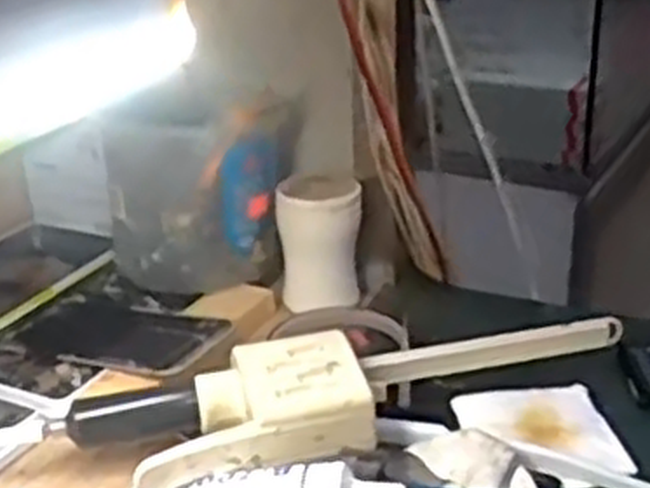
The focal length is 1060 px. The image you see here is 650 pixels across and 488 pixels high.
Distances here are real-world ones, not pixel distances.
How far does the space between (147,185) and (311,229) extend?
10.9 centimetres

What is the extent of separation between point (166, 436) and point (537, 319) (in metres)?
0.28

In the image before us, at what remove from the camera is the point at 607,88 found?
4.320 ft

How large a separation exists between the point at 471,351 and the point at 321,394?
4.30 inches

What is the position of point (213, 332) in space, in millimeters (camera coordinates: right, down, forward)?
(-67, 53, 637)

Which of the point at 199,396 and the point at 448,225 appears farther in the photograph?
the point at 448,225

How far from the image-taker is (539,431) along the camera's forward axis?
56.1 cm

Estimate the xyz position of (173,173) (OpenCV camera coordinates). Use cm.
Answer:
(-9.6, -4.4, 66.5)

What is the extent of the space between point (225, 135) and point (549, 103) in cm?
75.1

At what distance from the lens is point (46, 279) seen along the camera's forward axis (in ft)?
2.43

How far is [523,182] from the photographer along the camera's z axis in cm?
134.2

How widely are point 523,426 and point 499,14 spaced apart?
0.90 metres

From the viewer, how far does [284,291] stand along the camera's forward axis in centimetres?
70.8

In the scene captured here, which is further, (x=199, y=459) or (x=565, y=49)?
(x=565, y=49)

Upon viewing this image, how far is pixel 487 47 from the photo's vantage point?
141.8 cm

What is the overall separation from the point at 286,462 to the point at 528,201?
0.91 m

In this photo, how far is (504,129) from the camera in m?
1.34

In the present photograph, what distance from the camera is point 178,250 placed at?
26.94 inches

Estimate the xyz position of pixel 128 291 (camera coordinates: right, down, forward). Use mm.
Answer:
(-131, 32, 700)

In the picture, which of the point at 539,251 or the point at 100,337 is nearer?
the point at 100,337

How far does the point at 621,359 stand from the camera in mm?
611

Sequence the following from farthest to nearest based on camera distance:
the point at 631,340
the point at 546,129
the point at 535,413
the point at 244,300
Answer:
the point at 546,129
the point at 244,300
the point at 631,340
the point at 535,413

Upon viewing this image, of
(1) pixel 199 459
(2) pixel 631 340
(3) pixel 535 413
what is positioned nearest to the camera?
(1) pixel 199 459
